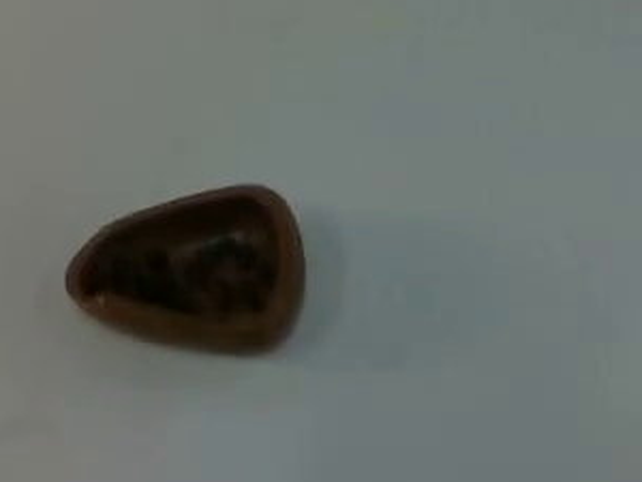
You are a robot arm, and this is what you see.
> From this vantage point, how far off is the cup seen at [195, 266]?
53.5 cm.
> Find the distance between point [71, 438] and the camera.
49.9 cm.
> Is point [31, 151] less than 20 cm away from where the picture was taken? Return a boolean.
False
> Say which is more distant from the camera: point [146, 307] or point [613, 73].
Point [613, 73].
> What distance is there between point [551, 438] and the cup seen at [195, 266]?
16.0 cm.
